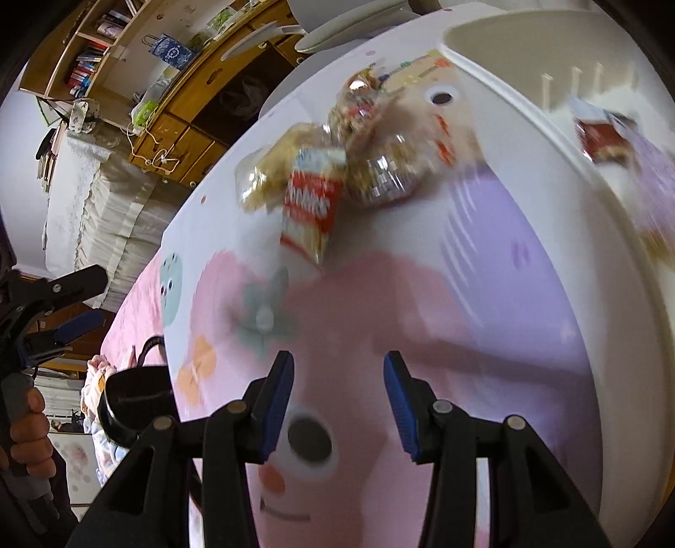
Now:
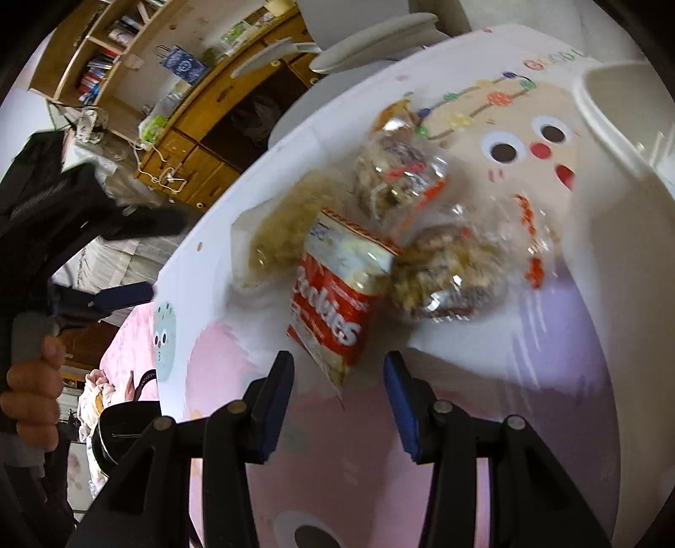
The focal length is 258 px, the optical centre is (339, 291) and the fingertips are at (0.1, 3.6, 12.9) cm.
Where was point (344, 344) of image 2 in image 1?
[320, 219]
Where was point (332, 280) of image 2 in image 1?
[310, 178]
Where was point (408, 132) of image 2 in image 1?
[366, 90]
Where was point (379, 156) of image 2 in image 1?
[343, 104]
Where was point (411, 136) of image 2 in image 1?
[369, 92]
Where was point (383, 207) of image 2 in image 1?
[345, 135]
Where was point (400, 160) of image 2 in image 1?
[356, 104]
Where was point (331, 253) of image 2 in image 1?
[310, 162]
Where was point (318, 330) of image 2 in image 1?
[302, 217]
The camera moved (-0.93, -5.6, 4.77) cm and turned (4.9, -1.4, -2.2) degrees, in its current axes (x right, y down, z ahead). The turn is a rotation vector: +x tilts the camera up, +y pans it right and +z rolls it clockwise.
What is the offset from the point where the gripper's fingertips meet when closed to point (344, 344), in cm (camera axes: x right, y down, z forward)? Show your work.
Match in image 1: (320, 219)
Lens distortion: small
Corrected for the turn = (320, 219) rotated by (-4.9, 1.4, 2.2) degrees = (329, 242)
Parallax in y = 242 - 344 = -102 px
Pixels from centre = 242 - 291 = -49 px
Depth = (focal length * move down - pixels from centre * move ahead) / parallax = (258 * (-5.6) - (-49) * 4.77) / (-102) = (-1444.8 - (-233.73)) / (-102) = -1211.07 / (-102) = 11.9 cm
Right of the camera = (x - centre x) * depth / focal length = (344 - 339) * 11.9 / 258 = 0.2 cm
Down from the camera = (y - centre y) * depth / focal length = (344 - 291) * 11.9 / 258 = 2.4 cm
Offset = (right, down, depth) - fingertips = (0.2, 2.4, 11.9) - (0.1, 3.6, 12.9) = (0.1, -1.2, -1.0) cm
Between the fingers? maybe
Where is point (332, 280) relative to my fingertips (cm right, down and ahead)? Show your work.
Match in image 1: (310, 178)
Lens distortion: too large to triangulate
Depth ~ 11.1 cm
Right of the camera = (x - centre x) * depth / focal length = (332 - 339) * 11.1 / 258 = -0.3 cm
Down from the camera = (y - centre y) * depth / focal length = (280 - 291) * 11.1 / 258 = -0.5 cm
Offset = (right, down, depth) - fingertips = (-0.3, -0.5, 11.1) - (0.1, 3.6, 12.9) = (-0.4, -4.1, -1.8) cm
Between the fingers? no
